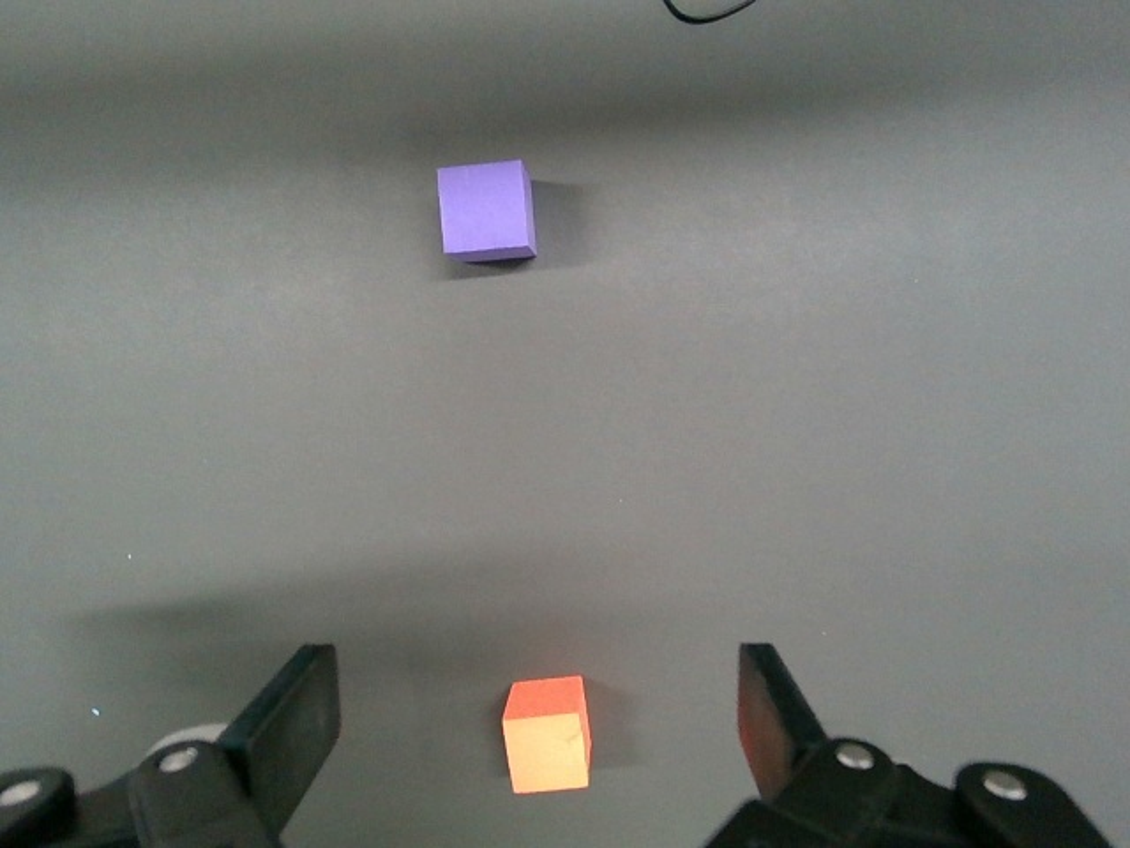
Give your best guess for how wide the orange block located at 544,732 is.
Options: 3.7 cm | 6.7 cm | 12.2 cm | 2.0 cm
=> 6.7 cm
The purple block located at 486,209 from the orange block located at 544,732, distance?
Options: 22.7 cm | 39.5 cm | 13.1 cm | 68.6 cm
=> 39.5 cm
